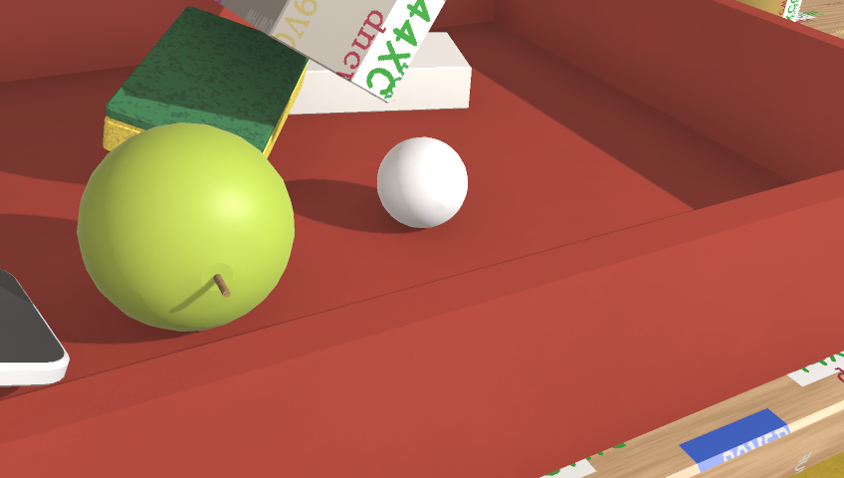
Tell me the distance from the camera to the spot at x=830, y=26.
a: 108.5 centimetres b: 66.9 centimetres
b
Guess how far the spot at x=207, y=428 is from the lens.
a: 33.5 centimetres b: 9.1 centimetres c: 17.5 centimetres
c
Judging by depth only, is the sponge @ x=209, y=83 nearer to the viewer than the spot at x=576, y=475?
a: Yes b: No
b
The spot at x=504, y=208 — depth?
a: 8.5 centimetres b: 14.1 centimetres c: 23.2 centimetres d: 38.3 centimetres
d
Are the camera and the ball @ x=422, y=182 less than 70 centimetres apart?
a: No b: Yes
b
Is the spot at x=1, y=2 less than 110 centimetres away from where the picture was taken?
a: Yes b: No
a
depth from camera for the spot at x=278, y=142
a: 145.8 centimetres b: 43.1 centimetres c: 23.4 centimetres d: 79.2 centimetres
b
